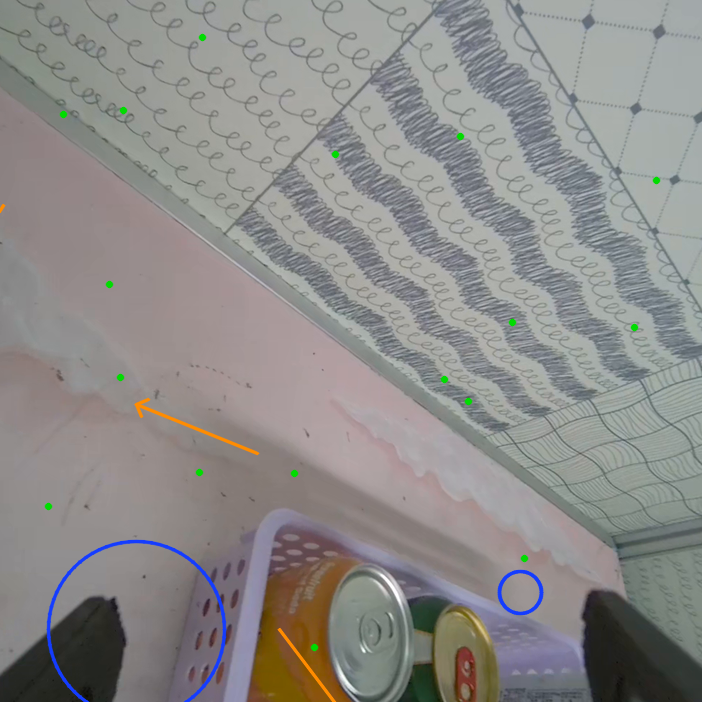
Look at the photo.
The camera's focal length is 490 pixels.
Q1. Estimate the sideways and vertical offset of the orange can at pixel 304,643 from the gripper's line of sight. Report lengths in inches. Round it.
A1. Left: 1 in and down: 4 in

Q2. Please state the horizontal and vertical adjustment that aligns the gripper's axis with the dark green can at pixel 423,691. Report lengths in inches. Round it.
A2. Right: 1 in and down: 6 in

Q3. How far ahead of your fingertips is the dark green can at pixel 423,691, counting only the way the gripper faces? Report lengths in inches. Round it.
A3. 3 in

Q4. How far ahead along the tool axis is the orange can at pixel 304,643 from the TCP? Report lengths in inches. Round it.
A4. 3 in

